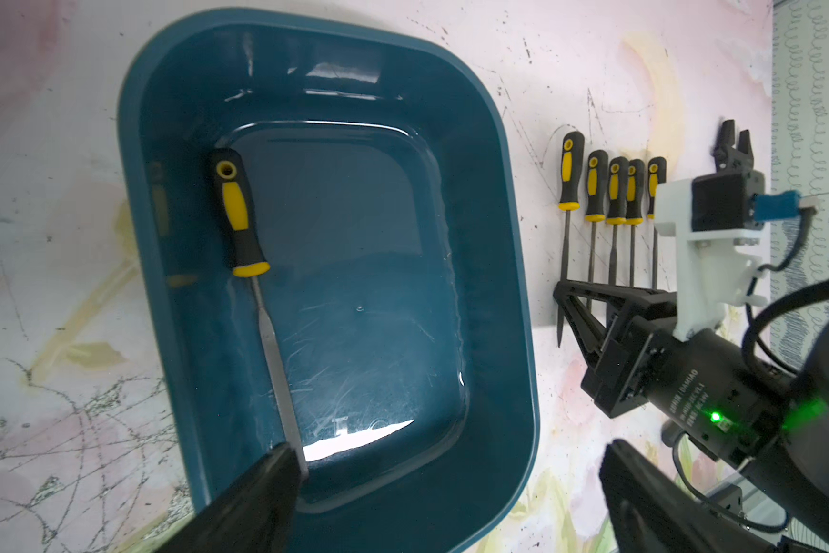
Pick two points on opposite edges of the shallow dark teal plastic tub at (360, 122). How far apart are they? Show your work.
Real size ≈ 16.7 cm
Edge pixels: (152, 311), (521, 262)
Size in the image = √((521 − 152)² + (311 − 262)²) = 372 px
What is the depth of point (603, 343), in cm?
23.0
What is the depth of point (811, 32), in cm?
54.6
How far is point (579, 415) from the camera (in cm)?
31.0
